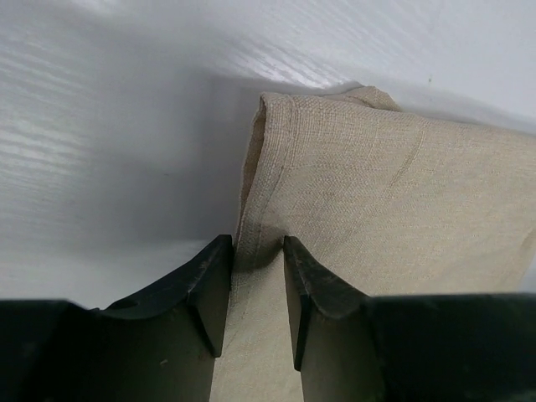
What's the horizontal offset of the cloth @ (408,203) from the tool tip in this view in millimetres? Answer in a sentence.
Relative to the jaws, the side-to-side position of the cloth is 80 millimetres to the right.
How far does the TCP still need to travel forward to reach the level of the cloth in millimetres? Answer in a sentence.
For the fingertips to be even with the cloth, the arm must advance 30 millimetres.
